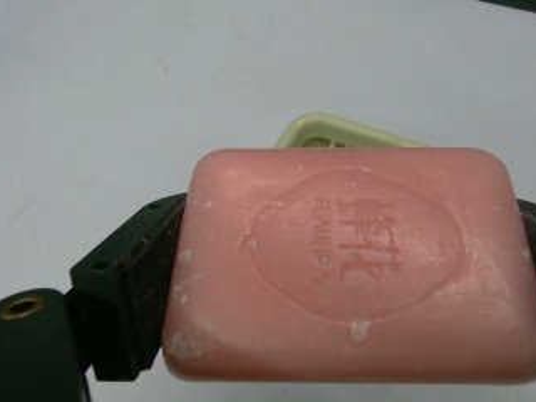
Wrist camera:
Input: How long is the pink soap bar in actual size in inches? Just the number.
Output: 2.9
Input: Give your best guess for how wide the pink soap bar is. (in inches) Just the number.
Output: 1.9
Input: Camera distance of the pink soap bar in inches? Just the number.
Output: 2.8
